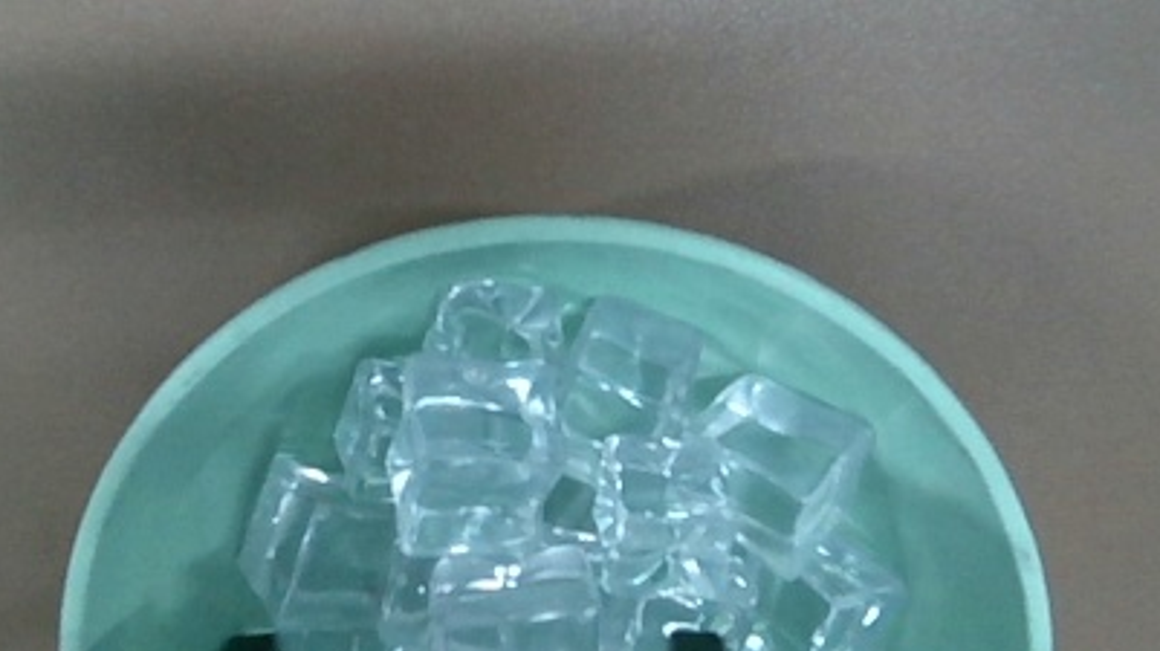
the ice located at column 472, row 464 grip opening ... 2.6 centimeters
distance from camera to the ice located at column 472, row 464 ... 17.7 centimeters
